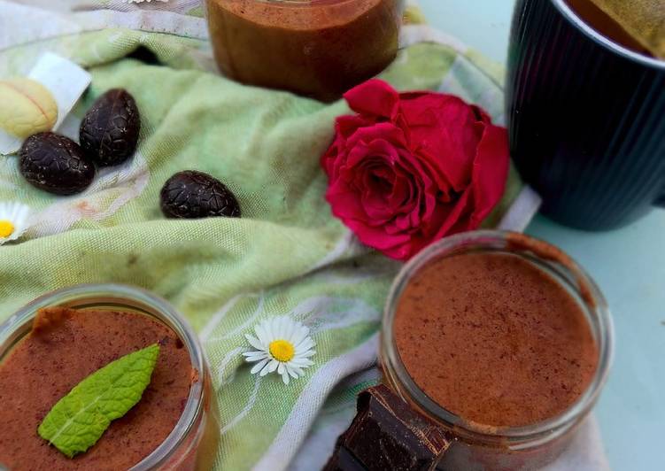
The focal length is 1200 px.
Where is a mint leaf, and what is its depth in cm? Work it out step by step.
Position in the image: (98, 402)
Edges: (50, 443), (158, 349)
Size in pixels = sqrt((158 - 50)^2 + (443 - 349)^2) = 143 px
True size: about 4.4 cm
Distance from the camera = focal length * true size / size in pixels = 1200 * 4.4 / 143 = 36.9 cm
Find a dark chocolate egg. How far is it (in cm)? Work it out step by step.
Position in the image: (197, 196)
Edges: (161, 191), (237, 203)
Size in pixels = sqrt((237 - 161)^2 + (203 - 191)^2) = 77 px
True size: about 2.8 cm
Distance from the camera = focal length * true size / size in pixels = 1200 * 2.8 / 77 = 43.6 cm
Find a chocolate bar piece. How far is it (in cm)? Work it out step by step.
Position in the image: (388, 436)
Edges: (337, 439), (447, 434)
Size in pixels = sqrt((447 - 337)^2 + (439 - 434)^2) = 110 px
True size: about 3.5 cm
Distance from the camera = focal length * true size / size in pixels = 1200 * 3.5 / 110 = 38.2 cm
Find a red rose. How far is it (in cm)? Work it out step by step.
Position in the image: (413, 166)
Edges: (325, 170), (507, 163)
Size in pixels = sqrt((507 - 325)^2 + (170 - 163)^2) = 182 px
True size: about 6.7 cm
Distance from the camera = focal length * true size / size in pixels = 1200 * 6.7 / 182 = 44.2 cm
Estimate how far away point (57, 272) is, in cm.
42.6
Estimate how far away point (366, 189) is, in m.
0.443
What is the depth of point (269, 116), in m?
0.462
